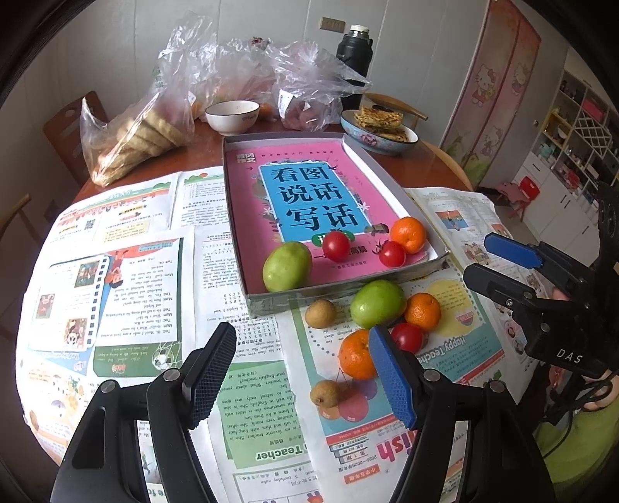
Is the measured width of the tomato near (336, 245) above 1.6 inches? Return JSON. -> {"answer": false}
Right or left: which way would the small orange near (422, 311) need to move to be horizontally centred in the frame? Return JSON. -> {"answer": "left"}
